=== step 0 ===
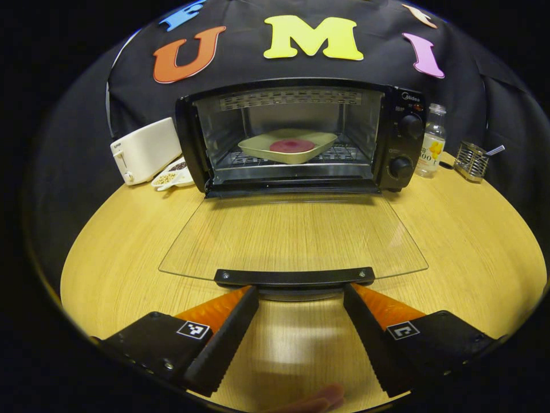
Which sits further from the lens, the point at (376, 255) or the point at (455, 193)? the point at (455, 193)
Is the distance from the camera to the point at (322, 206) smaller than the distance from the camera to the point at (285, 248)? no
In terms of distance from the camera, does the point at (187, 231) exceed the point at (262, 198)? no
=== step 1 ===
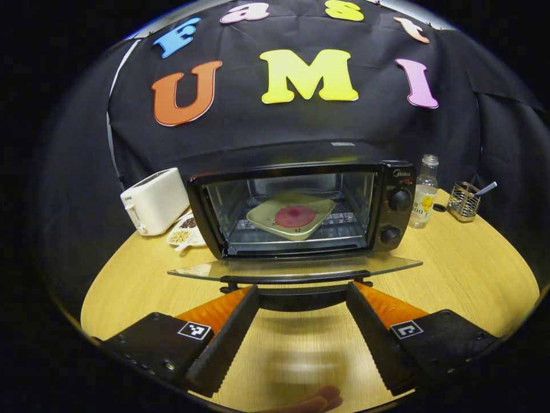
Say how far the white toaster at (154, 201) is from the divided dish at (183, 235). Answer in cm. 14.0 cm
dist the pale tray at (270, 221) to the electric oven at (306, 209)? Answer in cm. 8.1 cm
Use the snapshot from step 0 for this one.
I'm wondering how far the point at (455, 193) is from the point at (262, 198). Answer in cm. 37.5 cm
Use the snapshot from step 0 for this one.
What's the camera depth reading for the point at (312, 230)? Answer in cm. 22.0 cm
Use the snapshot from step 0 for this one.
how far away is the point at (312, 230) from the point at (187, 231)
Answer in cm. 17.9 cm
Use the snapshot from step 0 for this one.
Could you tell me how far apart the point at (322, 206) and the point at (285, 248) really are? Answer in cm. 9.3 cm
